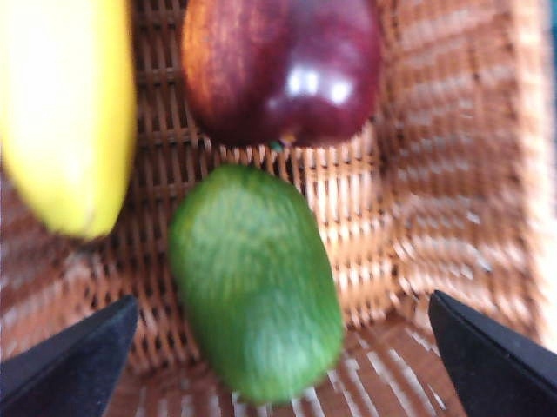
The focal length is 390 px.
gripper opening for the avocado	5.0 centimetres.
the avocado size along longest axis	7.7 centimetres.
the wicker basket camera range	14.9 centimetres.
